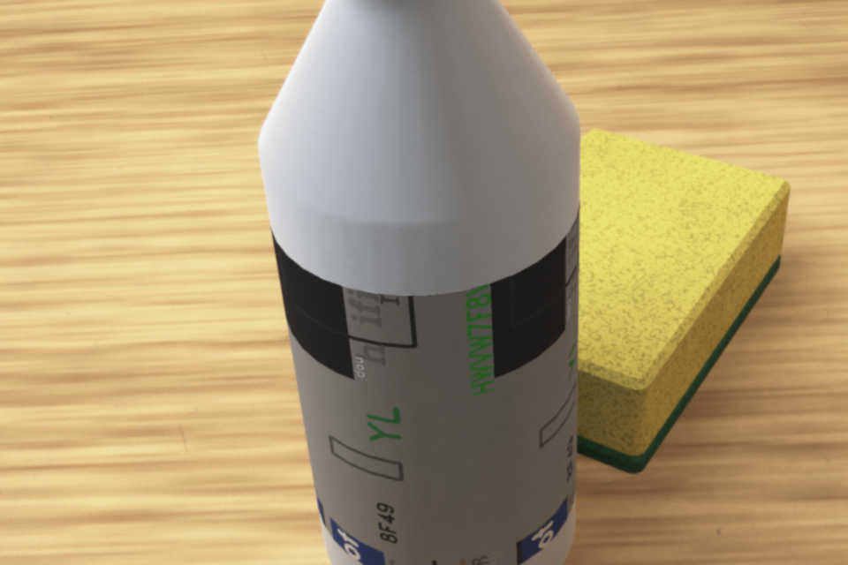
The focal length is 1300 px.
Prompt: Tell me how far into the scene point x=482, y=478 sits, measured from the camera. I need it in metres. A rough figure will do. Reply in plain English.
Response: That's 0.29 m.

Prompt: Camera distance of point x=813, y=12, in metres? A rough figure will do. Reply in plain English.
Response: I'd say 0.55 m.

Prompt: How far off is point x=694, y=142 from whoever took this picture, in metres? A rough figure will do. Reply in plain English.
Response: The camera is 0.48 m from point x=694, y=142.

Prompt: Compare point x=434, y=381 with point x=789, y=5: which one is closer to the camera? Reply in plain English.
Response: Pretty sure it's point x=434, y=381.

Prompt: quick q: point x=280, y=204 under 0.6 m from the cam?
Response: yep

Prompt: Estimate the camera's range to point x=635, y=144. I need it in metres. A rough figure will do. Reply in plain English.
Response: Maybe 0.41 m.

